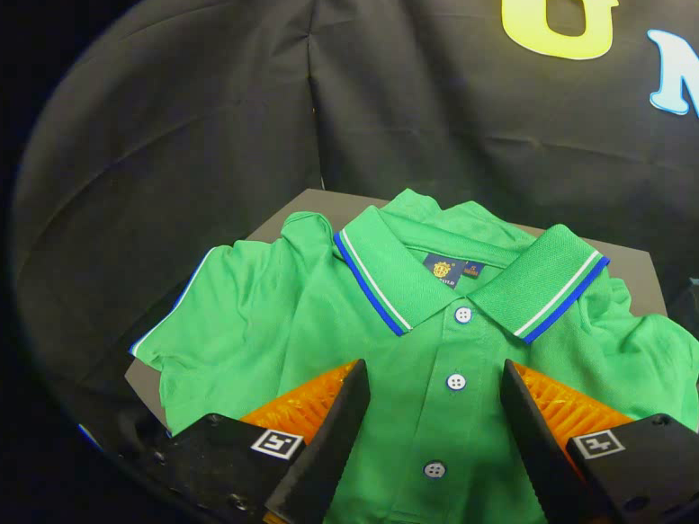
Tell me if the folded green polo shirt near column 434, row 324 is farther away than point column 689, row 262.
no
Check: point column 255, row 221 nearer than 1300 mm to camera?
yes
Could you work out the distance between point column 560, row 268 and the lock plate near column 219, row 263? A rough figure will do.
lock plate not visible
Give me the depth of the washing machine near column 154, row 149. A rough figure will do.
no washing machine in view
